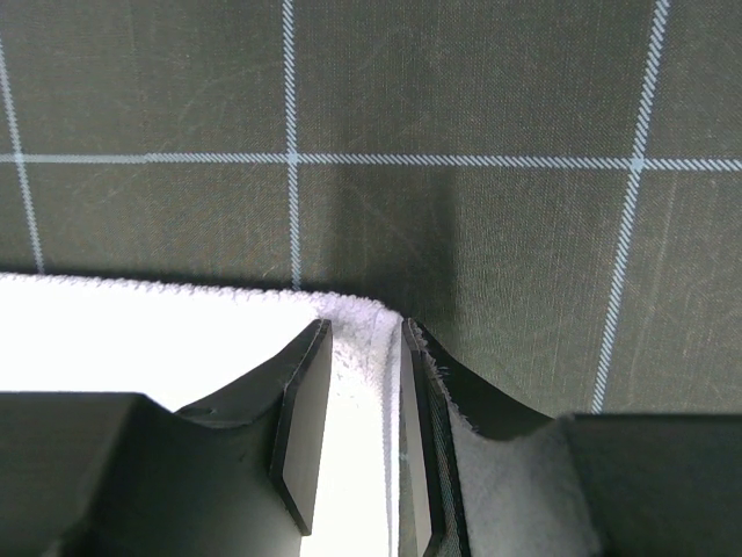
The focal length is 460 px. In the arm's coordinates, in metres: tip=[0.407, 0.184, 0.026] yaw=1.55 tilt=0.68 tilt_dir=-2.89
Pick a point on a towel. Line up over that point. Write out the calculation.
Towel: pixel (171, 342)
Spot straight below the gripper: (366, 329)
Gap right in the picture ≈ -0.076 m
Gap up in the picture ≈ -0.012 m
Picture right, in the arm's axes = (cos(yaw), sin(yaw)) = (cos(1.55), sin(1.55)) = (0.021, 1.000)
Picture up, in the arm's axes = (-sin(yaw), cos(yaw)) = (-1.000, 0.021)
Move = gap right × picture right + gap up × picture up = -0.076 × (0.021, 1.000) + (-0.012) × (-1.000, 0.021) = (0.010, -0.076) m
New position = tip + move = (0.407, 0.184) + (0.010, -0.076) = (0.417, 0.108) m
Distance to move = √(0.010² + (-0.076)²) = 0.077 m
Lined up before moving (within 0.02 m)? 0.077 ≥ 0.02, so no
